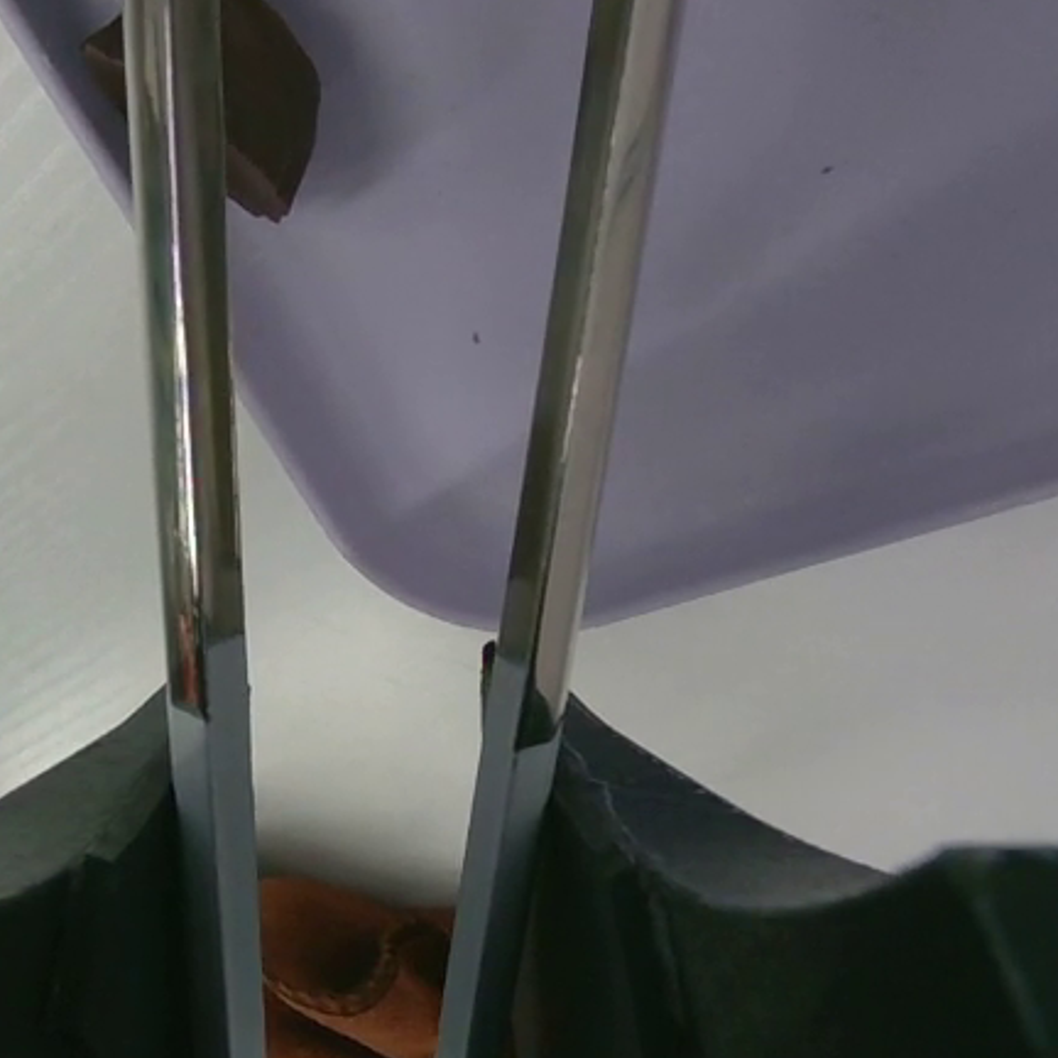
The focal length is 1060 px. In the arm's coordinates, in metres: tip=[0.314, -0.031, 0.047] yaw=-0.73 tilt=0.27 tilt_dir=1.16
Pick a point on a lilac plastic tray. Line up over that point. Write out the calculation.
Lilac plastic tray: pixel (1032, 253)
Where the gripper would land: (381, 529)
Gap right in the image ≈ 0.088 m
Gap up in the image ≈ 0.050 m
Image right, in the arm's axes = (cos(yaw), sin(yaw)) = (cos(-0.73), sin(-0.73)) = (0.745, -0.667)
Image up, in the arm's axes = (-sin(yaw), cos(yaw)) = (0.667, 0.745)
Move = gap right × image right + gap up × image up = 0.088 × (0.745, -0.667) + 0.050 × (0.667, 0.745) = (0.099, -0.021) m
Goal = tip + move = (0.314, -0.031) + (0.099, -0.021) = (0.413, -0.052) m
Length of the move = √(0.099² + (-0.021)²) = 0.101 m
Lined up already (within 0.02 m)? 0.101 ≥ 0.02, so no
